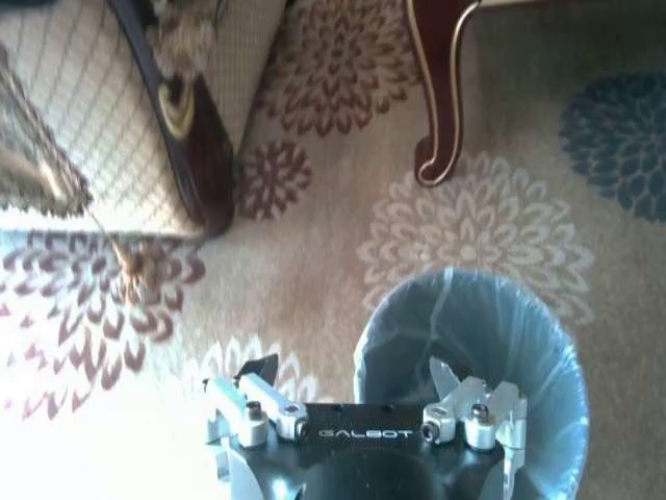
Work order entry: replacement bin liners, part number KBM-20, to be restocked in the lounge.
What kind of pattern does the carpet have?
Large flower-like bursts of petals

How do the surface at (415,311) and the surface at (632,388) compare, which is closer to the camera? Answer in JSON.
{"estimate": "surface at (415,311)"}

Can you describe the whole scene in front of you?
My gripper is at the bottom of the view, above a carpeted floor, with a round bin holding a plastic liner beside and beneath it. At the upper left is a piece of upholstered furniture with dark trim and a hanging tassel. A curved dark red leg with gold edging stands on the carpet near the top.

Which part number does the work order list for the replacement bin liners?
The part number listed is KBM-20.

what depth is the surface at (162,118) at
Answer in inches. Answer in JSON.
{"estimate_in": 23.5}

Of the two, the surface at (151,400) and the bin near (469,345), which is closest to the camera? Answer in JSON.
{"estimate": "bin near (469,345)"}

How far does the camera sit from the carved table leg near (438,94) (inches)? Answer in JSON.
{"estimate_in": 25.6}

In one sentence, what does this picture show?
It shows a robot gripper over a flower-patterned carpet, next to a lined bin and some ornate dark wood furniture.

